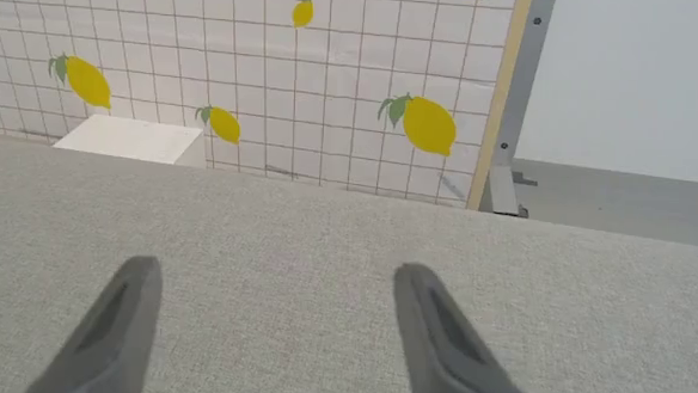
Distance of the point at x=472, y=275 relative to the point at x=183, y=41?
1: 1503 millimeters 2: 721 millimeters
2
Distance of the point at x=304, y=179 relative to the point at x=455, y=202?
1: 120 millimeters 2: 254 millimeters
2
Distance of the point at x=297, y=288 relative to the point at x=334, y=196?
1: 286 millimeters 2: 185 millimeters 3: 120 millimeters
3
